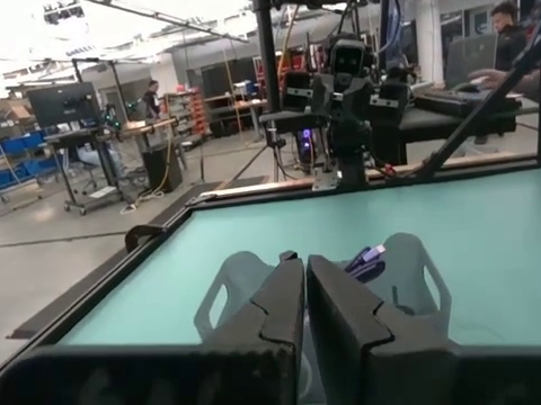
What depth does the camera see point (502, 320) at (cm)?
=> 34.2 cm
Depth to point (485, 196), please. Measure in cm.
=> 61.9 cm
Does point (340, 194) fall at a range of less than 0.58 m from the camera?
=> no
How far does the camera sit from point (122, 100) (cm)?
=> 491.0 cm
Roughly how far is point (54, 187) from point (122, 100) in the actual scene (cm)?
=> 204.7 cm
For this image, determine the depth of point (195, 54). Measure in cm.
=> 525.8 cm
